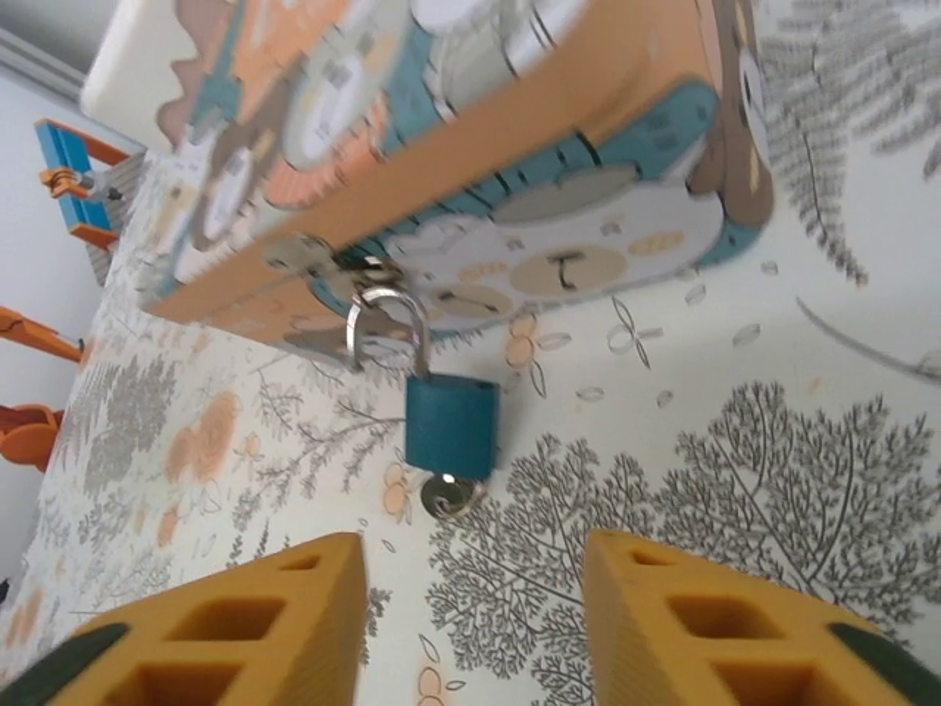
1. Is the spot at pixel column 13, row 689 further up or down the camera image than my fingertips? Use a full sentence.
The spot at pixel column 13, row 689 is further down in the camera image.
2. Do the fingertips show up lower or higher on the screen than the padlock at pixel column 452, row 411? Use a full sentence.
In the photo, the fingertips appear lower than the padlock at pixel column 452, row 411.
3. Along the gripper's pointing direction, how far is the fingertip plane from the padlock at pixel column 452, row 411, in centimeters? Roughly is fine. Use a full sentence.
Looking down the gripper's axis, the fingertips are behind the padlock at pixel column 452, row 411 by 6 centimeters.
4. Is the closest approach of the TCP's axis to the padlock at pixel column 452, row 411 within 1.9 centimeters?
yep
